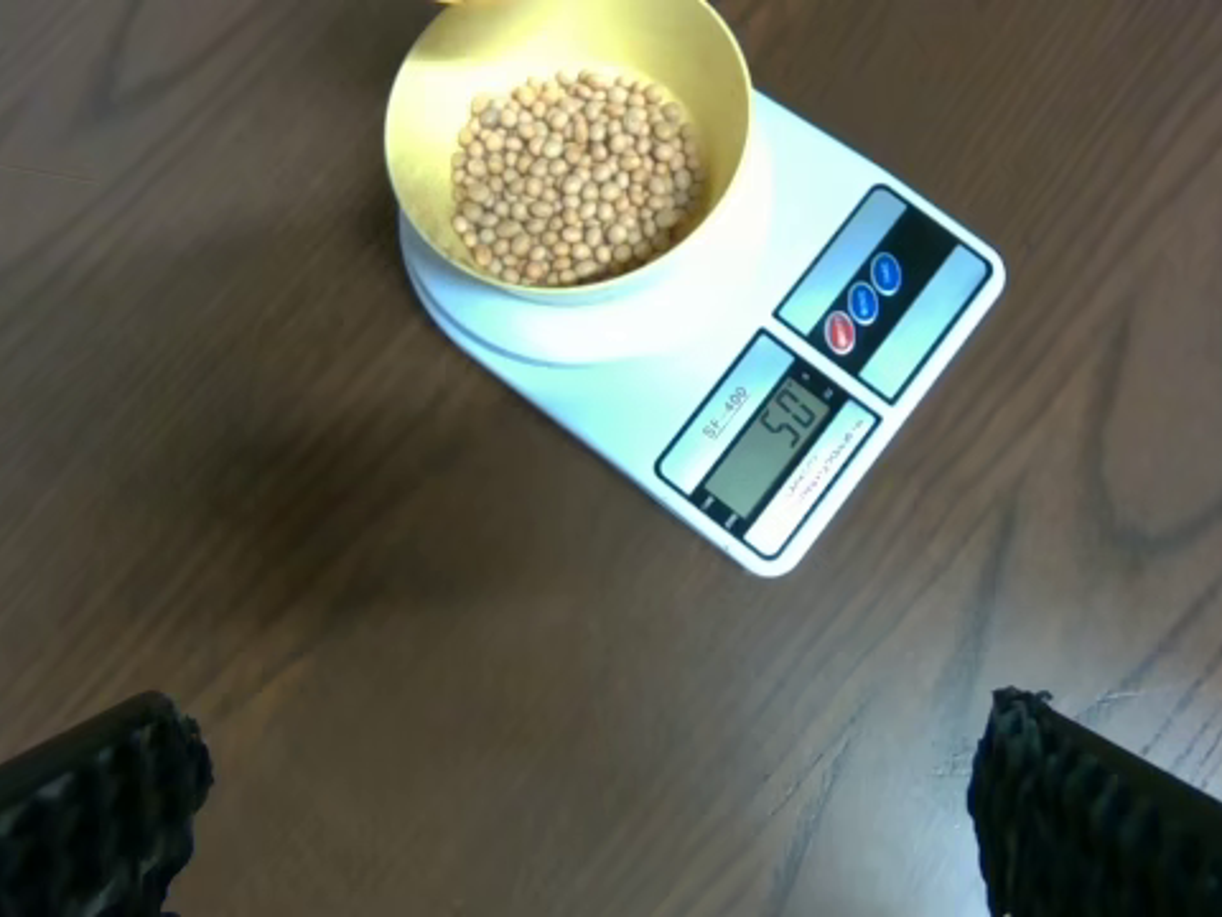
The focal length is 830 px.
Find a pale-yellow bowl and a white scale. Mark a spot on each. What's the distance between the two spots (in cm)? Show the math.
Pale-yellow bowl: at (495, 42), depth ≈ 29.0 cm
White scale: at (744, 378), depth ≈ 30.3 cm
Difference in the image plane ≈ 14.8 cm
Depth difference = 30.3 − 29.0 = 1.3 cm
Straight-line distance = √(difference in the image plane² + depth difference²) = √(14.8² + 1.3²) = 14.9 cm
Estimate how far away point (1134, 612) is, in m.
0.290
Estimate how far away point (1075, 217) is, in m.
0.323
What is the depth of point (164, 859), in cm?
9.0
